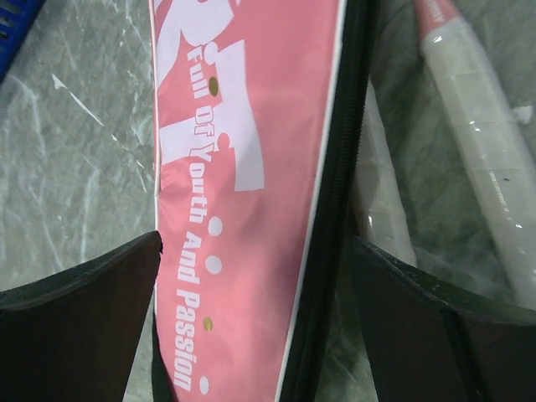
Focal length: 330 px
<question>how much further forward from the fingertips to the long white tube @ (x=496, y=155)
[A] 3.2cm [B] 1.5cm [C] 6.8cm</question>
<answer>[A] 3.2cm</answer>
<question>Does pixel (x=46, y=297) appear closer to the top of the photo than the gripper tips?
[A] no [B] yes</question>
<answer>[A] no</answer>
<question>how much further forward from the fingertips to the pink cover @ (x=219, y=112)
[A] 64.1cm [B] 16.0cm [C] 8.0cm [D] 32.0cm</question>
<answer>[C] 8.0cm</answer>
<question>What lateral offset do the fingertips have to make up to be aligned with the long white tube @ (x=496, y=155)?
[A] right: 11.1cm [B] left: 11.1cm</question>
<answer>[A] right: 11.1cm</answer>
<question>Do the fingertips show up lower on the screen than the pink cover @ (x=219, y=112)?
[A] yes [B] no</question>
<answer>[A] yes</answer>
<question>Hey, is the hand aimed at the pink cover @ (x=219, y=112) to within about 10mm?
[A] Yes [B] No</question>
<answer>[B] No</answer>
